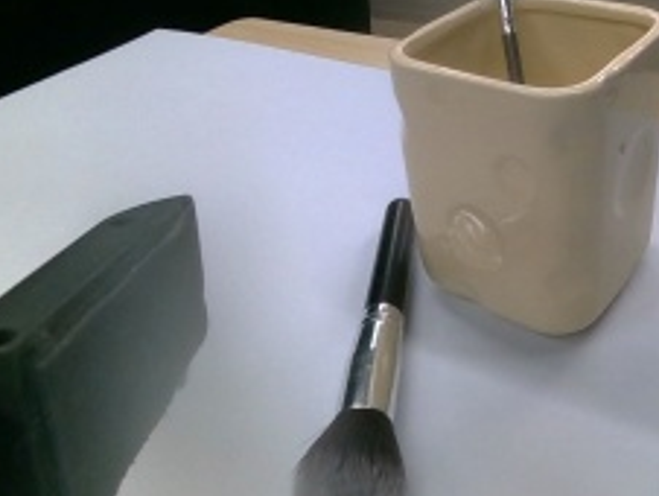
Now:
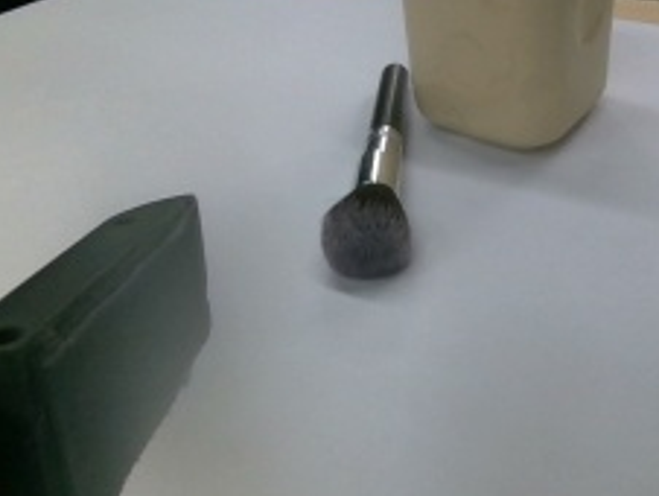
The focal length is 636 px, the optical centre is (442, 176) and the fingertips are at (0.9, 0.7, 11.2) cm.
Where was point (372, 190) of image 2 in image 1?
[359, 426]
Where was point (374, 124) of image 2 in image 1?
[371, 295]
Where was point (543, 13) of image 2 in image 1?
[573, 198]
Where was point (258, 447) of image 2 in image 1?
out of view
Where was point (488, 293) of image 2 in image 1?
out of view
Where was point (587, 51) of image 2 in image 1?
[627, 215]
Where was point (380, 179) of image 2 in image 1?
[370, 401]
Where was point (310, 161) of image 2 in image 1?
[303, 333]
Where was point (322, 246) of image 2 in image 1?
out of view
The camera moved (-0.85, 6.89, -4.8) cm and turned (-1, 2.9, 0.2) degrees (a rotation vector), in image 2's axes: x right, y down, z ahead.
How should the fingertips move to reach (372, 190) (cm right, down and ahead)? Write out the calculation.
In image 1: (359, 426)
Lens distortion: small
Corrected for the turn = (359, 426) rotated by (1, -2.9, -0.2) degrees = (328, 416)
Parallax in y = 416 − 190 = 226 px
Pixels from centre = 416 − 176 = 240 px
Depth = (focal length × move down − pixels from centre × move ahead) / parallax = (636 × 6.89 − 240 × (-4.8)) / 226 = (4382.04 − (-1152)) / 226 = 5534.04 / 226 = 24.5 cm
Right of the camera = (x − centre x) × depth / focal length = (372 − 442) × 24.5 / 636 = -2.7 cm
Down from the camera = (y − centre y) × depth / focal length = (190 − 176) × 24.5 / 636 = 0.5 cm
Offset = (right, down, depth) − fingertips = (-2.7, 0.5, 24.5) − (0.9, 0.7, 11.2) = (-3.6, -0.2, 13.3) cm
Between the fingers? no
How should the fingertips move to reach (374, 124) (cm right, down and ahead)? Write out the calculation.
In image 1: (371, 295)
Lens distortion: small
Corrected for the turn = (371, 295) rotated by (1, -2.9, -0.2) degrees = (339, 285)
Parallax in y = 285 − 124 = 161 px
Pixels from centre = 285 − 176 = 109 px
Depth = (focal length × move down − pixels from centre × move ahead) / parallax = (636 × 6.89 − 109 × (-4.8)) / 161 = (4382.04 − (-523.2)) / 161 = 4905.24 / 161 = 30.5 cm
Right of the camera = (x − centre x) × depth / focal length = (374 − 442) × 30.5 / 636 = -3.3 cm
Down from the camera = (y − centre y) × depth / focal length = (124 − 176) × 30.5 / 636 = -2.5 cm
Offset = (right, down, depth) − fingertips = (-3.3, -2.5, 30.5) − (0.9, 0.7, 11.2) = (-4.2, -3.2, 19.3) cm
Between the fingers? no
